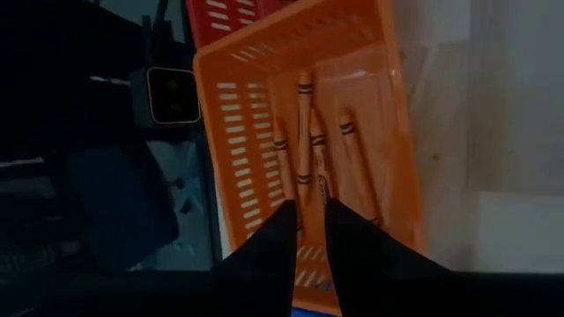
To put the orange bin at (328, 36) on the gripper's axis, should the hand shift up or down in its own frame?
Up.

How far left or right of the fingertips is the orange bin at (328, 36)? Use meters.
Right by 0.013m.

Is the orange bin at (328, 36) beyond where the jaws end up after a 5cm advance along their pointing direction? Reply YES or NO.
YES.

